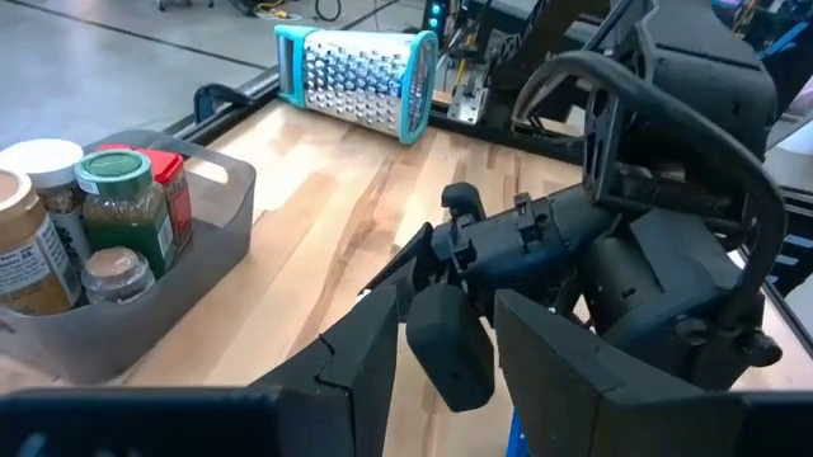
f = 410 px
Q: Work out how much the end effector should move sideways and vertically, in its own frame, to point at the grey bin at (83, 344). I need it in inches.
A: Move the gripper 8.2 inches to the left and 3.6 inches down.
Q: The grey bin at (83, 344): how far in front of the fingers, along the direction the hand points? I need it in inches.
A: 4.3 inches more.
